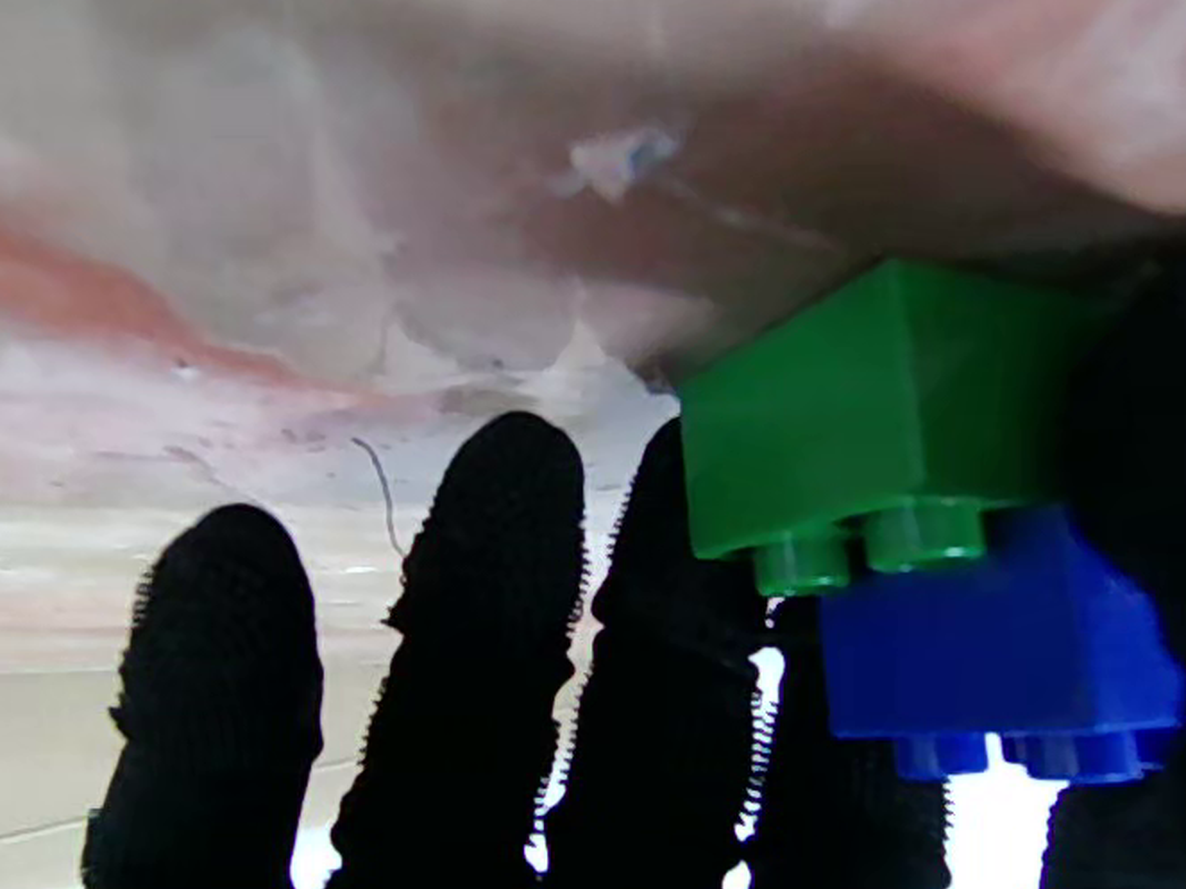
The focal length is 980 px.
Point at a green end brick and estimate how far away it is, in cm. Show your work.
Position in the image: (870, 426)
Edge pixels: (687, 461), (1062, 383)
Apparent span = sqrt((1062 - 687)**2 + (461 - 383)**2) = 383 px
Actual span ~ 3.4 cm
Depth = focal length * actual span / apparent span = 980 * 3.4 / 383 = 8.7 cm
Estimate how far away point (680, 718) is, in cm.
10.7
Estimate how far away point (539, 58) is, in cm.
5.4
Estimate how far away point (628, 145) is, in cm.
6.2
